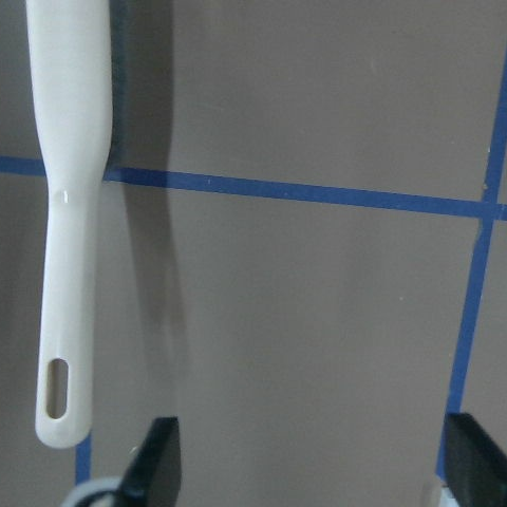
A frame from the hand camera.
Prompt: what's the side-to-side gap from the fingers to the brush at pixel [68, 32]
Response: left 10.8 centimeters

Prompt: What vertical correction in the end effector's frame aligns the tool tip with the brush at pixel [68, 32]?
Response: up 15.4 centimeters

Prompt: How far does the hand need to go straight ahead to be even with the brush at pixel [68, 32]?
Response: 8.3 centimeters

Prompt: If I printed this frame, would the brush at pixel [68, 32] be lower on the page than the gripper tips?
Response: no

